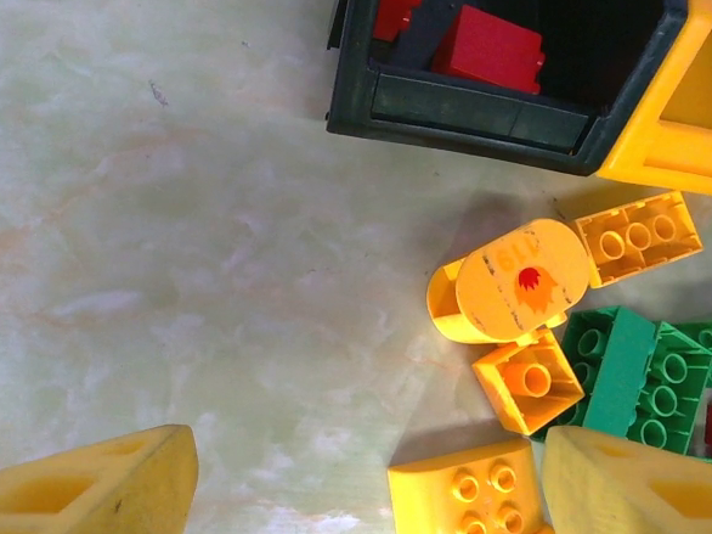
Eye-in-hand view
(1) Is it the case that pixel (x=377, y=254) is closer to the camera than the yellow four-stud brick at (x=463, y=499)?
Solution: no
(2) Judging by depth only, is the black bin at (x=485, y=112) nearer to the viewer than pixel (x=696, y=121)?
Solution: yes
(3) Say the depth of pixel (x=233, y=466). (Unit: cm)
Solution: ~18.1 cm
